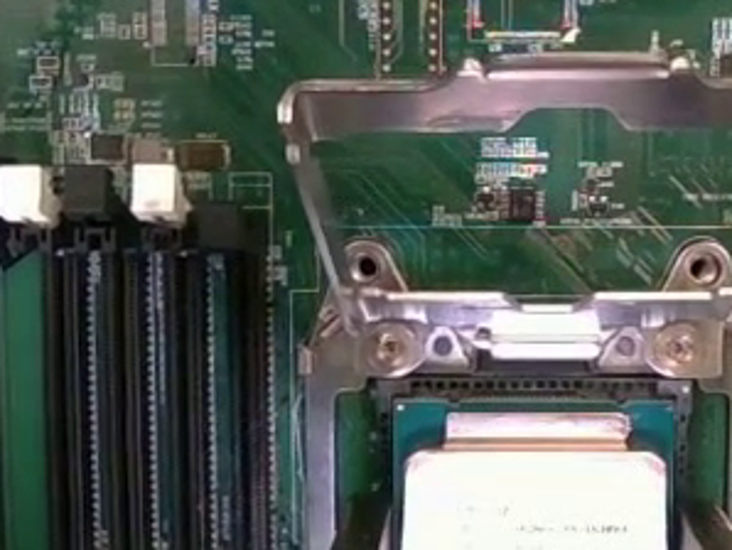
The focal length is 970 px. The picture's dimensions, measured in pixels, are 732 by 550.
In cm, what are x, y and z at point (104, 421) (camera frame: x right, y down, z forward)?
(-4.4, 2.5, 16.7)

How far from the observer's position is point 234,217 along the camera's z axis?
0.15 metres

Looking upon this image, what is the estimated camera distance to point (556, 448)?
0.502 feet

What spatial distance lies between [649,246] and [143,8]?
0.306 ft

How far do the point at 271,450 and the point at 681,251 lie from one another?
0.08 meters

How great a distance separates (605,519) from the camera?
15.1 centimetres

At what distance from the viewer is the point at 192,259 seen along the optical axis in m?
0.16

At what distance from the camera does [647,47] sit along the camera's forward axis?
15.5cm

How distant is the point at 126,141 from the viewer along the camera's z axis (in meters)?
0.17

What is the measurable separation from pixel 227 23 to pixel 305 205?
34 mm

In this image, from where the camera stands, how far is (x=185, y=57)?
164mm

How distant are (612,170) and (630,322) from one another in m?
0.03

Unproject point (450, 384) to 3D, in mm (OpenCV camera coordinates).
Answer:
(14, 18, 158)

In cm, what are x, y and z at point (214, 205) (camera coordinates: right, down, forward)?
(-2.2, -1.0, 14.7)

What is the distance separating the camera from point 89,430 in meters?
0.17

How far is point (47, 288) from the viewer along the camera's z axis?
16.5 cm

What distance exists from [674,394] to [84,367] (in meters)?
0.10
